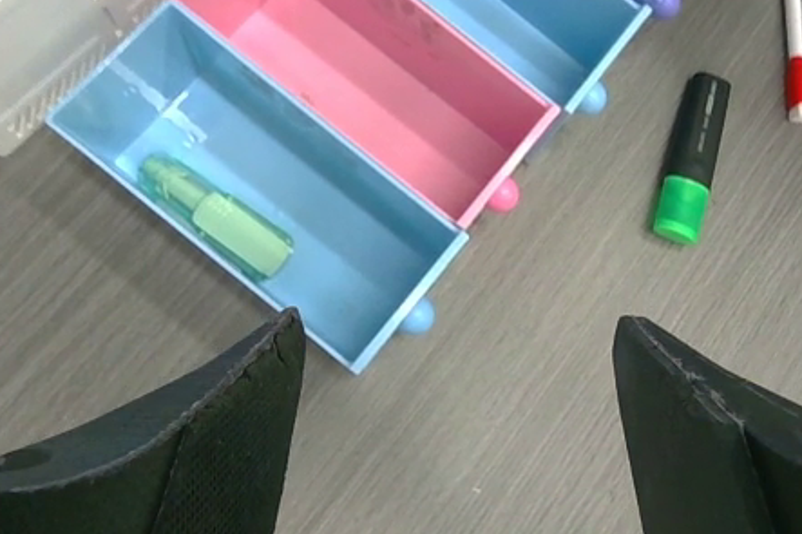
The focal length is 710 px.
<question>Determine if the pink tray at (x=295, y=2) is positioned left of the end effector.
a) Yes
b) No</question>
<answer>a</answer>
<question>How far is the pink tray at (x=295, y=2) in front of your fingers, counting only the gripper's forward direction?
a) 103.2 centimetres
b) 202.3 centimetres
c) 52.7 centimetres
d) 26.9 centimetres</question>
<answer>d</answer>
